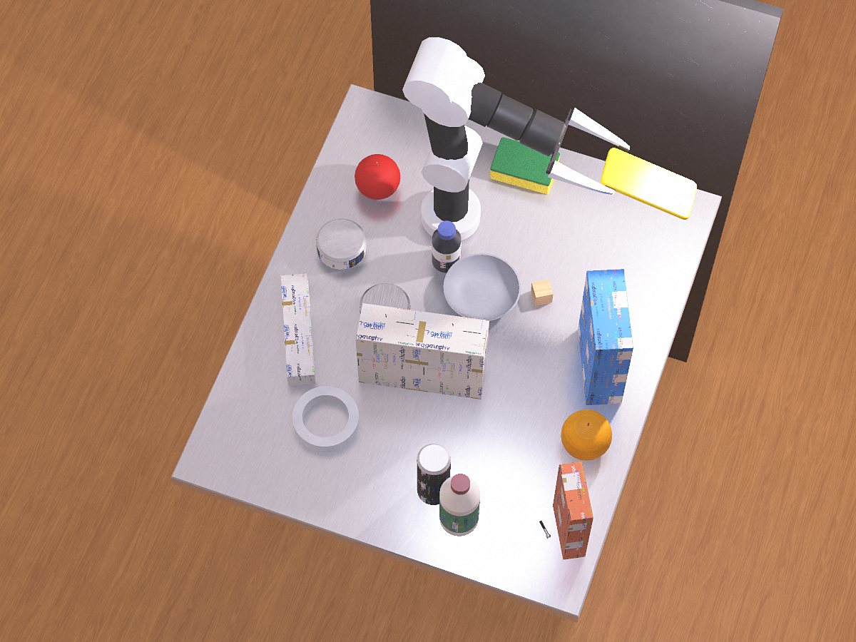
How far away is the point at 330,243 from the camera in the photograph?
10.742 feet

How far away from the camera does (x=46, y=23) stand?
4.633m

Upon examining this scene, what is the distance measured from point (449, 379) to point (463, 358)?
86 millimetres

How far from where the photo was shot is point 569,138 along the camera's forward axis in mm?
3615

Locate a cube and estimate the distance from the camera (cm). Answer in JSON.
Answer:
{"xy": [541, 292], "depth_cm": 323.7}

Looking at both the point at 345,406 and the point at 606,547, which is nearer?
the point at 345,406

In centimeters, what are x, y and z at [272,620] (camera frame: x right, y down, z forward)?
(-31.8, 61.6, 394.6)

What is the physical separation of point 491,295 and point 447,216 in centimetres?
15.4

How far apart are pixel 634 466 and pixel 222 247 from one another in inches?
41.40

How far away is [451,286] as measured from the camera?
10.697 ft

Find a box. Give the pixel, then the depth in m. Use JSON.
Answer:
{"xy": [572, 510], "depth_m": 2.908}

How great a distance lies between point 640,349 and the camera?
3.221 metres

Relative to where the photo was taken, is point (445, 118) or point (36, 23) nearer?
point (445, 118)

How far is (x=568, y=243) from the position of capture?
130.50 inches

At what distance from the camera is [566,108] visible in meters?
3.531

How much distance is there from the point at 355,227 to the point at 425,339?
328 millimetres

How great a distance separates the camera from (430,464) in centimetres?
298.0

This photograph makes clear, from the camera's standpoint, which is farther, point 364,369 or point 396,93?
point 396,93

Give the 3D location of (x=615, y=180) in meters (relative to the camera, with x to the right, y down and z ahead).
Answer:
(0.295, -0.220, 3.016)
